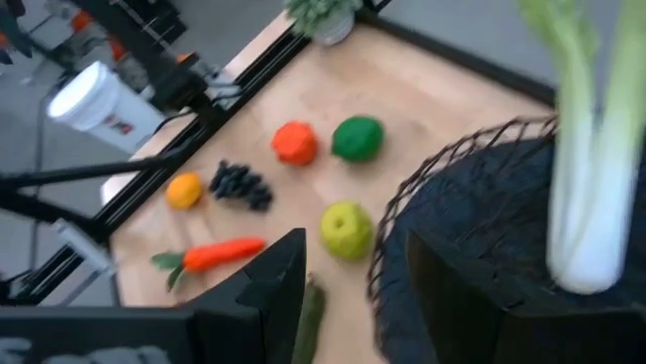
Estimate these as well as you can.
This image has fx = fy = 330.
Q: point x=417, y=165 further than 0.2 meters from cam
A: Yes
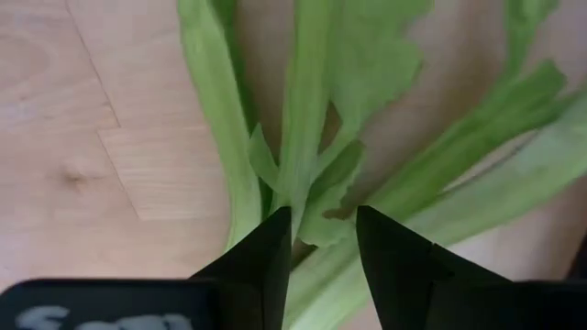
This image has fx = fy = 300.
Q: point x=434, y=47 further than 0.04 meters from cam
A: Yes
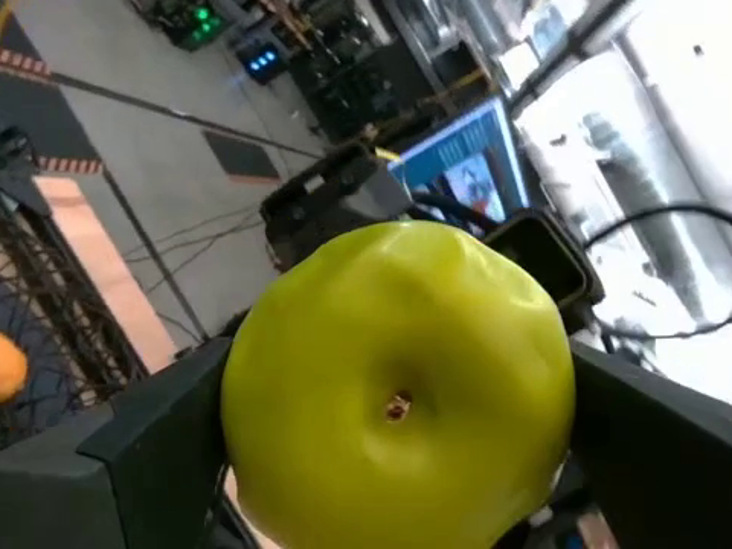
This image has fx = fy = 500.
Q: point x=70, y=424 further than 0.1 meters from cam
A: No
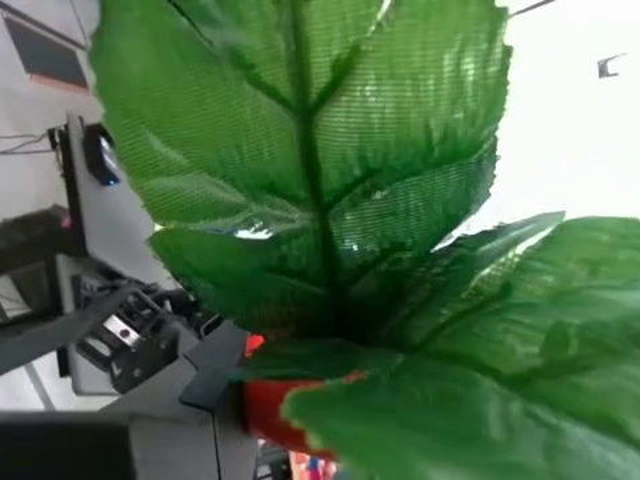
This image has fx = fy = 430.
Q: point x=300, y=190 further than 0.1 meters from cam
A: No
